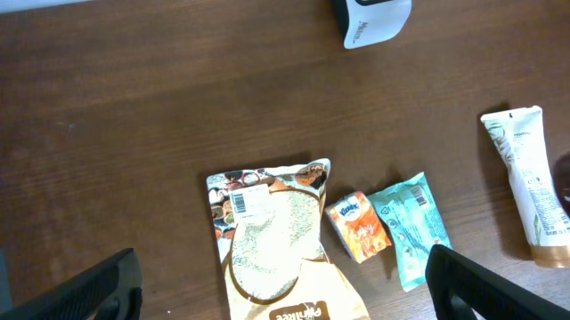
Q1. Should the end effector go left or right so it's aligned with the barcode seen at (x=416, y=190)?
A1. Right

Q2. Estimate the left/right move needed to align the gripper with the white tube seen at (x=513, y=125). I need it in mm.
A2. Right: 317 millimeters

Q3. How far apart sideways are the gripper tips and the printed white label seen at (x=250, y=198), and in what direction? I need it in mm.
A3. Left: 43 millimeters

Q4. Still short of the barcode seen at (x=416, y=190) after the jaws advance 500 millimeters straight ahead? (Y/N)
A4. N

Q5. tcp to the white tube seen at (x=513, y=125) along the approach axis, how far
I need it in mm.
A5. Roughly 309 millimeters

Q6. Distance of the printed white label seen at (x=250, y=198) from the lens? I need it in mm.
A6. Roughly 357 millimeters

